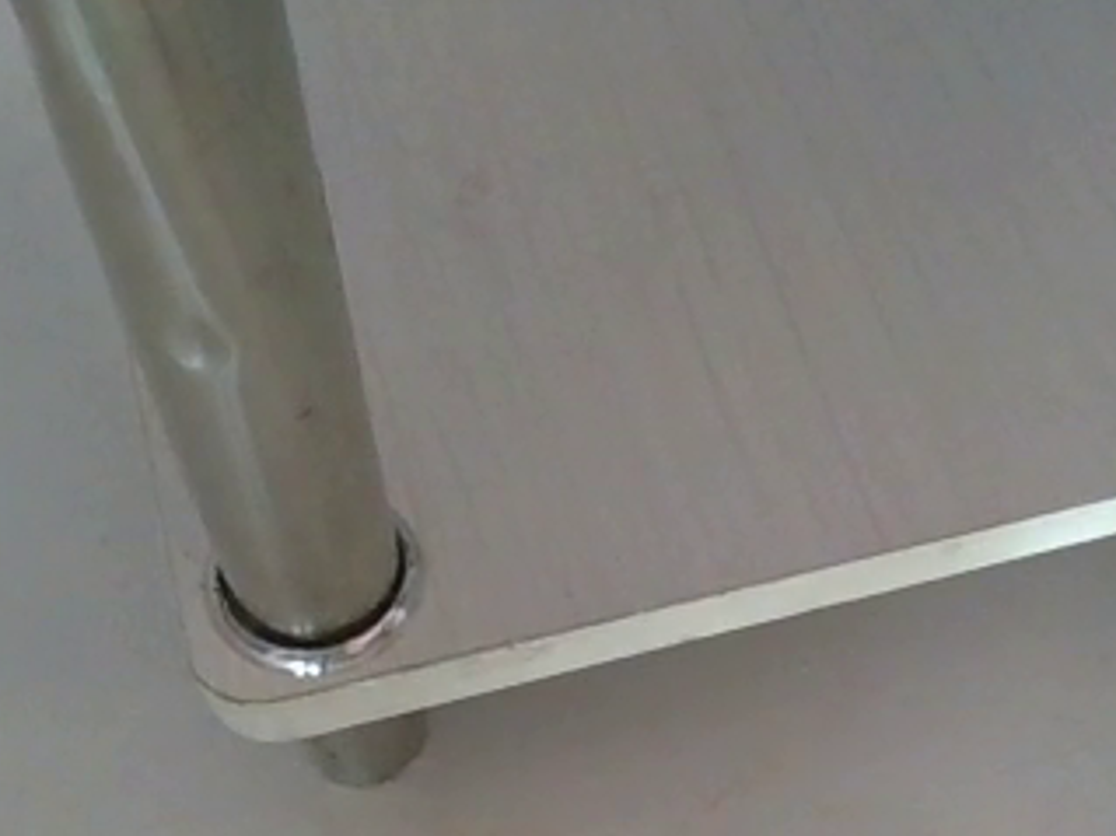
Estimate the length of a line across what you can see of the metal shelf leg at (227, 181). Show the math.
Physical size: about 2.2 cm
Opposite edges: (91, 232), (314, 150)
Size in the image = sqrt((314 - 91)^2 + (232 - 150)^2) = 238 px
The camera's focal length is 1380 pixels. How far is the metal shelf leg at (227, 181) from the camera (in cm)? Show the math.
Depth = focal length * physical size / size in the image = 1380 * 2.2 / 238 = 12.8 cm
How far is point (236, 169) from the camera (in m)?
0.124
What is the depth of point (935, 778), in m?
0.271
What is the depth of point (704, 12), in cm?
26.2
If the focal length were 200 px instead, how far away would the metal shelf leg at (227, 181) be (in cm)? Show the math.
Depth = focal length * physical size / size in the image = 200 * 2.2 / 238 = 1.8 cm
